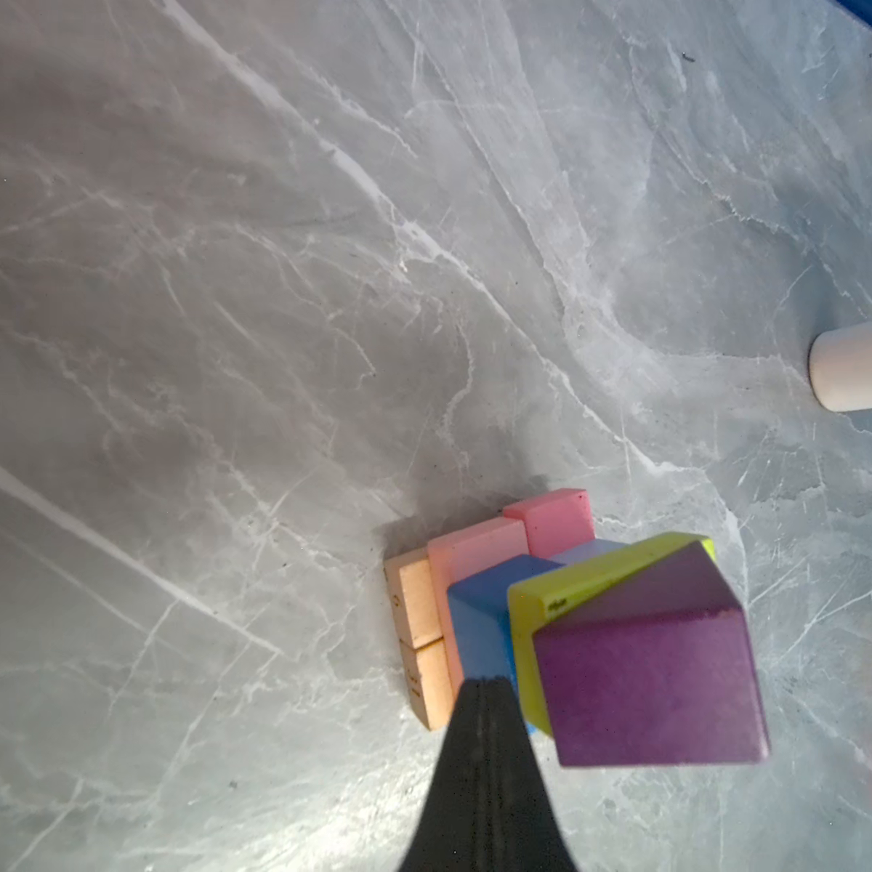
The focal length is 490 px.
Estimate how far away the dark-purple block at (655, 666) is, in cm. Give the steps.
Physical span ~ 4.2 cm
Opposite edges: (544, 690), (750, 647)
Span in pixels = sqrt((750 - 544)**2 + (690 - 647)**2) = 210 px
Depth = focal length * physical span / span in pixels = 490 * 4.2 / 210 = 9.8 cm
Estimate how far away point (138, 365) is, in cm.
13.3
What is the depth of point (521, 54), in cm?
20.9
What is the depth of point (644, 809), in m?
0.220
